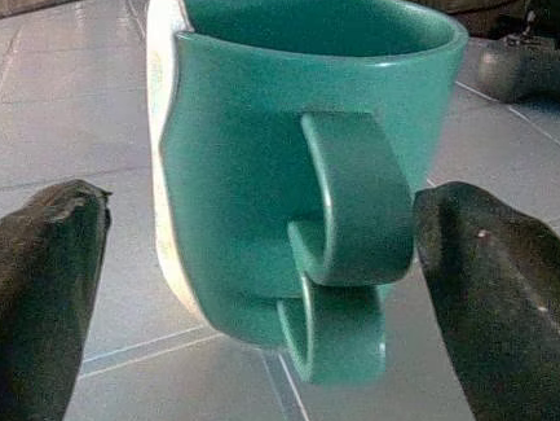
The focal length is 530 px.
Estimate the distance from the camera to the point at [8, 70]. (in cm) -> 35
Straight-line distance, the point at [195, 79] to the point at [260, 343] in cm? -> 7
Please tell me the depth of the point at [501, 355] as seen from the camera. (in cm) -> 7
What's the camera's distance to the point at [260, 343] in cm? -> 14
